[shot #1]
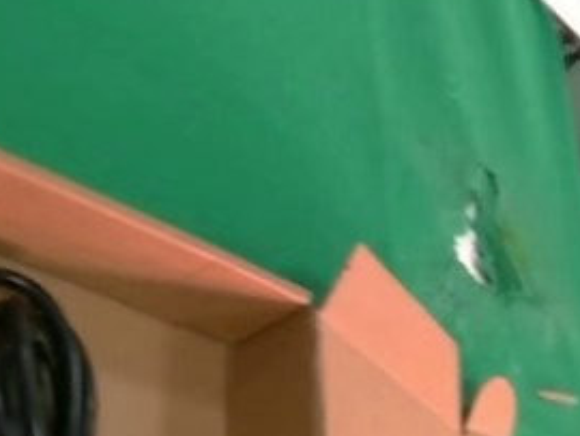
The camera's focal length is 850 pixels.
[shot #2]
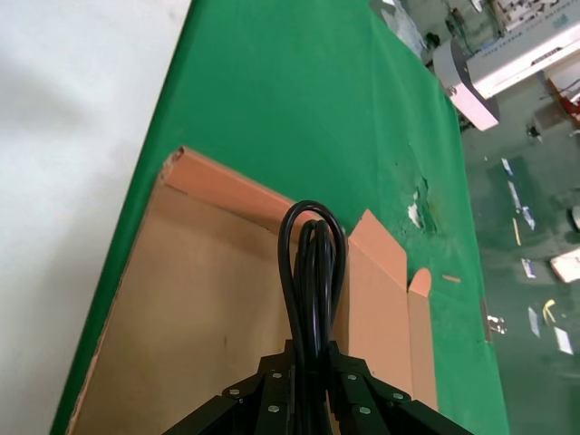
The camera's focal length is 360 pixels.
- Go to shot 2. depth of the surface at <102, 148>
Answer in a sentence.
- Seen from the camera, the surface at <102, 148> lies at a depth of 27.0 centimeters.
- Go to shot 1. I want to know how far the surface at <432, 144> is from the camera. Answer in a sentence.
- Looking through the camera, the surface at <432, 144> is about 59.0 centimeters away.
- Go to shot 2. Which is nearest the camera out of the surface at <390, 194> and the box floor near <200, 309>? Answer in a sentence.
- Comparing the surface at <390, 194> and the box floor near <200, 309>, the smaller distance from the camera belongs to the box floor near <200, 309>.
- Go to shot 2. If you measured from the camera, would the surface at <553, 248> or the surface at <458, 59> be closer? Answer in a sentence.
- Between the surface at <553, 248> and the surface at <458, 59>, the one that comes first in depth is the surface at <458, 59>.
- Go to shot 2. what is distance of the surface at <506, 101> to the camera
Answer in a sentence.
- The z-distance from the camera to the surface at <506, 101> is 450.5 centimeters.
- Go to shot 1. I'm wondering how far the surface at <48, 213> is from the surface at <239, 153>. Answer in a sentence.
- The surface at <48, 213> lies at a distance from the surface at <239, 153> of about 15.9 centimeters.
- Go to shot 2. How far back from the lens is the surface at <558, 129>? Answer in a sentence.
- In camera coordinates, the surface at <558, 129> has a depth of 560.4 centimeters.
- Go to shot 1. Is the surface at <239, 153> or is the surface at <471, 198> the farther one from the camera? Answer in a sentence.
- Given the surface at <239, 153> and the surface at <471, 198>, the farther one from the lens is the surface at <471, 198>.
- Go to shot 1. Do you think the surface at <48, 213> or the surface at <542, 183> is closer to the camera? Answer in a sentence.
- Between the surface at <48, 213> and the surface at <542, 183>, the lens is nearest to the surface at <48, 213>.
